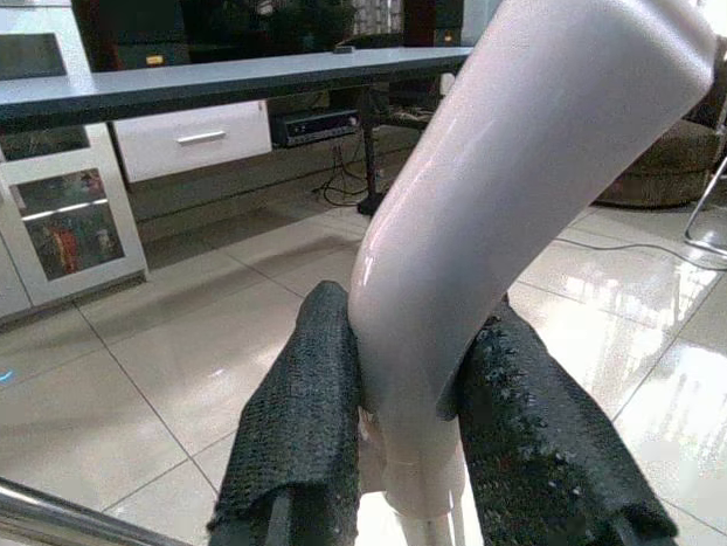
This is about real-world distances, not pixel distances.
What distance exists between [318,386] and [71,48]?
1.488 metres

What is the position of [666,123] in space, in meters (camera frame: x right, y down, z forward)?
(0.040, -0.020, 0.062)

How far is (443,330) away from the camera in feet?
0.237

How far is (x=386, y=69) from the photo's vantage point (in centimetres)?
86.6

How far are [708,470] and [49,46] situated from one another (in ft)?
5.491

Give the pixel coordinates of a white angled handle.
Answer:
[513, 168]

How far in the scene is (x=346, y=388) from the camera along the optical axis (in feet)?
0.211

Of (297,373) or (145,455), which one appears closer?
(297,373)

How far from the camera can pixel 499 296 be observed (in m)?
0.072

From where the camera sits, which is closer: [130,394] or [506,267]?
[506,267]

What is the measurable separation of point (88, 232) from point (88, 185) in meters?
0.136

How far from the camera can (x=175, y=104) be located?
2.182ft

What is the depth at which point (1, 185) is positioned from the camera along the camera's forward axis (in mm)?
1184

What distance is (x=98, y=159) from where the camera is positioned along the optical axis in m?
1.313

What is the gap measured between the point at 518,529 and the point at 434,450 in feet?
0.107

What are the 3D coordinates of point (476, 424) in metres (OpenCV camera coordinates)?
(0.017, 0.022, 0.070)

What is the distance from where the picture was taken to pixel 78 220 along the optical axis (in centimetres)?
133.4

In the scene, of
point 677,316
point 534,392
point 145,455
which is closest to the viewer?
point 534,392
